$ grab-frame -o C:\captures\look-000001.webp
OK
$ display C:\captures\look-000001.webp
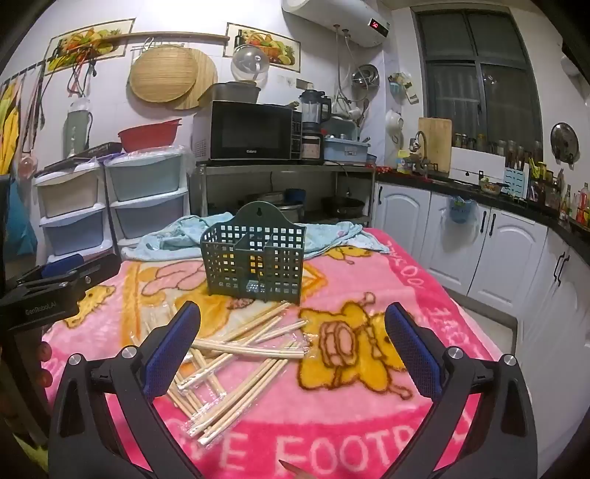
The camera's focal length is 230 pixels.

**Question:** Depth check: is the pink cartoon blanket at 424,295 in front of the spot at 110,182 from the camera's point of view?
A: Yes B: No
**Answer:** A

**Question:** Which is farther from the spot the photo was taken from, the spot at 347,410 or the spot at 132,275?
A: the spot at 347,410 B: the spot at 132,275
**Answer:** B

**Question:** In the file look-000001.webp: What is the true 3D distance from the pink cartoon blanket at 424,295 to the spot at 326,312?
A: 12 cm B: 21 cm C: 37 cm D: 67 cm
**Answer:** B

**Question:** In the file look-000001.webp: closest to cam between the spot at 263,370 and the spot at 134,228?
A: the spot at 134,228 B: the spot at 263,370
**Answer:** B

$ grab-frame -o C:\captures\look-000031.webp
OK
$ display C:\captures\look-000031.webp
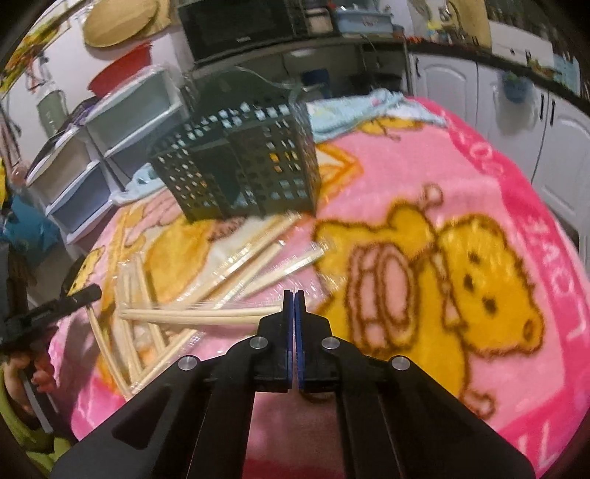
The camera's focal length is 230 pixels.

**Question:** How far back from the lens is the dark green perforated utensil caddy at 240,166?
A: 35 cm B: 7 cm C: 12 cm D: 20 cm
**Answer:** D

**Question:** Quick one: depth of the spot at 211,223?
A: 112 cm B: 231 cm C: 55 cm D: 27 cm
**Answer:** D

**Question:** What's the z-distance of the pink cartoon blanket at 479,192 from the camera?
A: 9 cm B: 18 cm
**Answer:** B

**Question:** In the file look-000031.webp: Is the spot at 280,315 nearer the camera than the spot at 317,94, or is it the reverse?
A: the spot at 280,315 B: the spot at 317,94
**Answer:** A

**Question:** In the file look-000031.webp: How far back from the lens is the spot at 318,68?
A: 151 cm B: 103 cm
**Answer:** B

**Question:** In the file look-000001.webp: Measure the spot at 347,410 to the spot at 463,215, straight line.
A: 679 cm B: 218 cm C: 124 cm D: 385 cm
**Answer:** C

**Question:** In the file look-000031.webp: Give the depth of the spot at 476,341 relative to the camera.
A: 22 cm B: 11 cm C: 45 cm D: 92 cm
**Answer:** B

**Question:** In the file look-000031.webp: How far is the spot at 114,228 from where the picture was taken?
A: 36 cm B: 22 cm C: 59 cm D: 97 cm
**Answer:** A

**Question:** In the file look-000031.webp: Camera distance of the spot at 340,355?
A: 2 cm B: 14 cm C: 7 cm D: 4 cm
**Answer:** C

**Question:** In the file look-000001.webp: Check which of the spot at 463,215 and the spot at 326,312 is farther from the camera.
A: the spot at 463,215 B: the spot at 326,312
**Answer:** A

